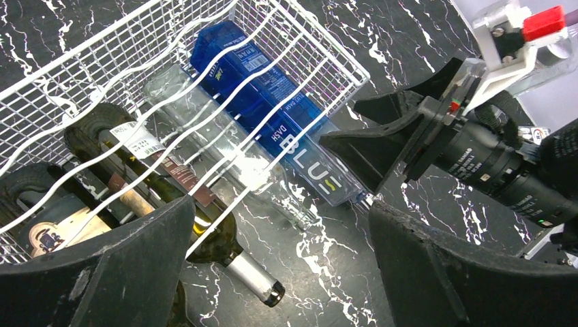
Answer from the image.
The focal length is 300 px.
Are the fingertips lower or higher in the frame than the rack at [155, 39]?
In the frame, the fingertips appear lower than the rack at [155, 39].
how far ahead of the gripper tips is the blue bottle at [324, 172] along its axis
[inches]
Around 5.9 inches forward.
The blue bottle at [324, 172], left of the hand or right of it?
Going by the photo, right.
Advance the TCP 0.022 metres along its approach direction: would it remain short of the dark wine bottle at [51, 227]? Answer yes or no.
yes
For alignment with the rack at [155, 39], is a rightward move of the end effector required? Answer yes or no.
no
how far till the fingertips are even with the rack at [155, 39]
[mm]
Roughly 317 millimetres ahead of the tips.
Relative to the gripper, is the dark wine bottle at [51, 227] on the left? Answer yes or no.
yes
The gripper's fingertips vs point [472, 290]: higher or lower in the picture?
In the picture, the gripper's fingertips appear higher than point [472, 290].
